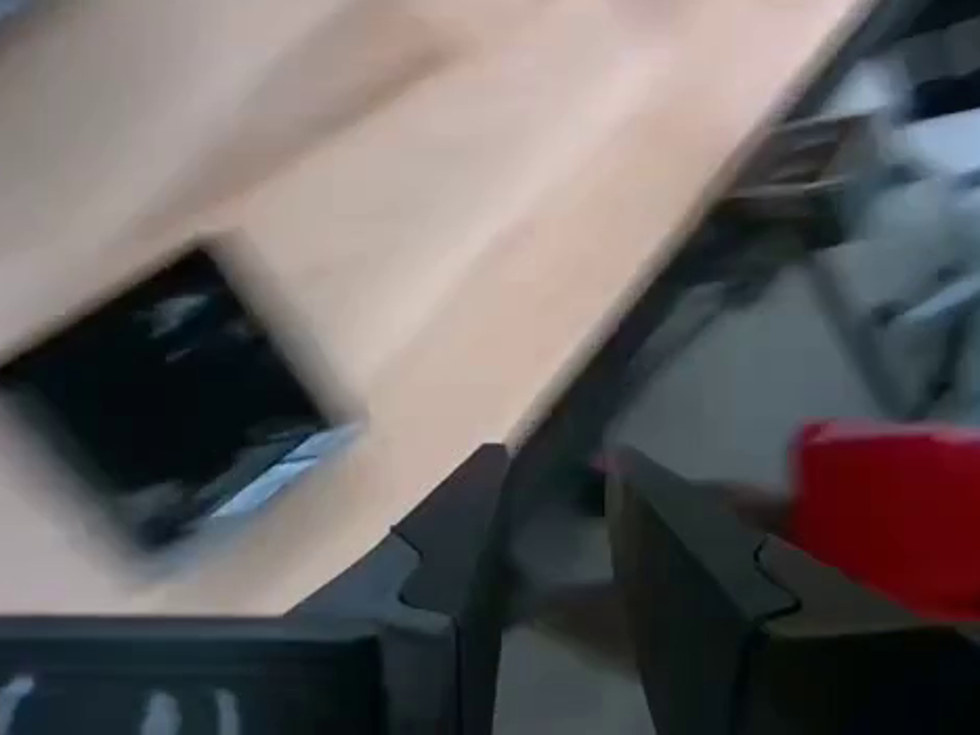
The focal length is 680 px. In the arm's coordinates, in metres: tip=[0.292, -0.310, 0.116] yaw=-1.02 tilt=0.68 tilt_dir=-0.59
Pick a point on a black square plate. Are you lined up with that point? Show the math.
Black square plate: at (166, 400)
Spot straight below the gripper: (329, 406)
Offset right in the picture: about -0.044 m
Offset up in the picture: about 0.006 m
Picture right, in the arm's axes = (cos(yaw), sin(yaw)) = (cos(-1.02), sin(-1.02)) = (0.523, -0.852)
Picture up, in the arm's axes = (-sin(yaw), cos(yaw)) = (0.852, 0.523)
Move = offset right * picture right + offset up * picture up = -0.044 * (0.523, -0.852) + 0.006 * (0.852, 0.523) = (-0.018, 0.041) m
Goal = tip + move = (0.292, -0.310) + (-0.018, 0.041) = (0.274, -0.269) m
Distance to move = sqrt((-0.018)^2 + 0.041^2) = 0.045 m
Lined up (within 0.02 m)? 0.045 >= 0.02, so no
